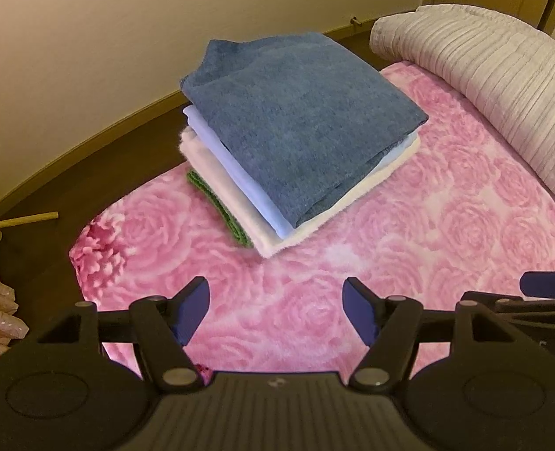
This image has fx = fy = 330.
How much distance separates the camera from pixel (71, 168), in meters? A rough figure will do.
Approx. 1.19 m.
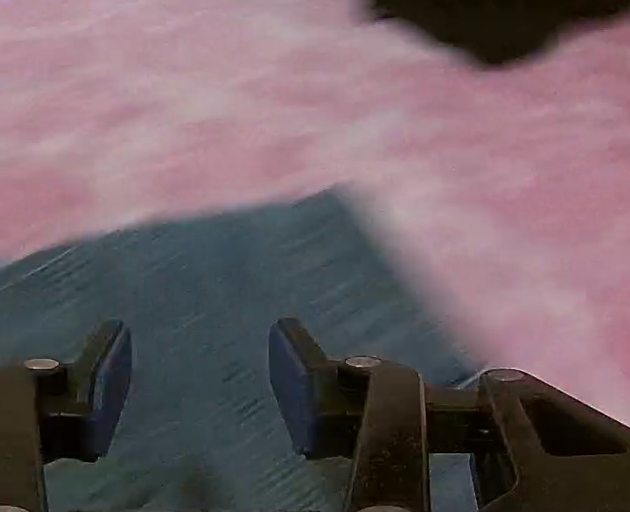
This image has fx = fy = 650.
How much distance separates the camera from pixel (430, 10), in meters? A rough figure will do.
Approx. 0.54 m.
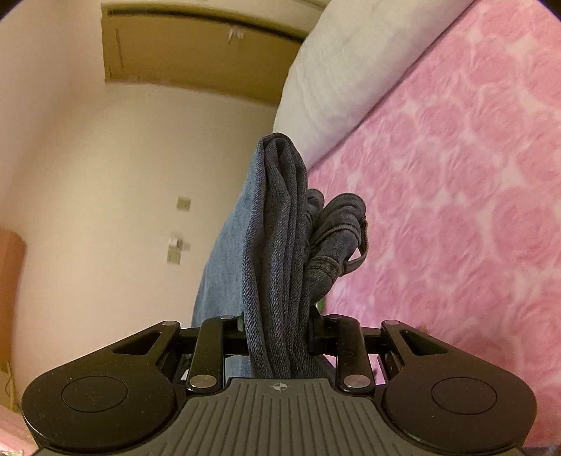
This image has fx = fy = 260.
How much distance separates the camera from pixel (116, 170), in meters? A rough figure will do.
Approx. 1.61 m.
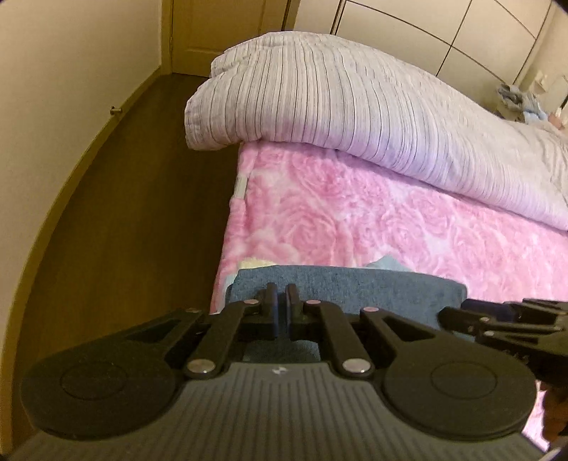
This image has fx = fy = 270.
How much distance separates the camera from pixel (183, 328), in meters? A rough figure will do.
Approx. 0.08 m.
